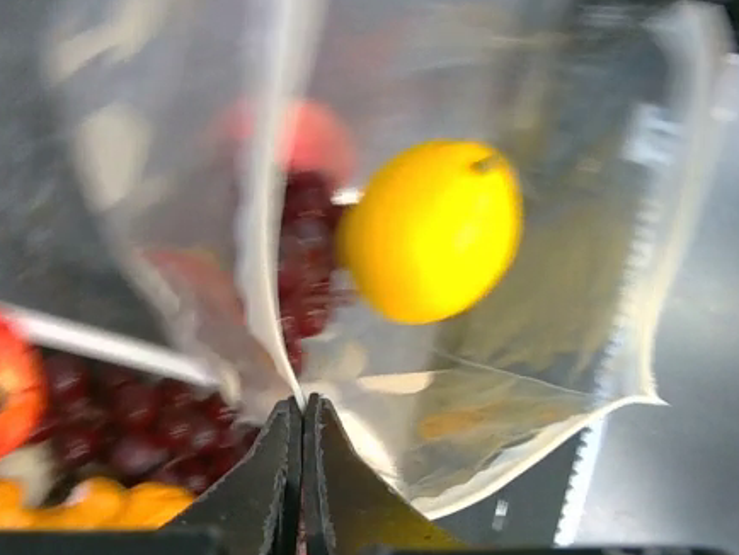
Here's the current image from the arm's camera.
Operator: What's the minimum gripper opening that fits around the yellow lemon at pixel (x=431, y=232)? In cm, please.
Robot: 7.5 centimeters.
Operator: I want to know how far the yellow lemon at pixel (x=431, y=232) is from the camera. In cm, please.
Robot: 24.6 centimeters.
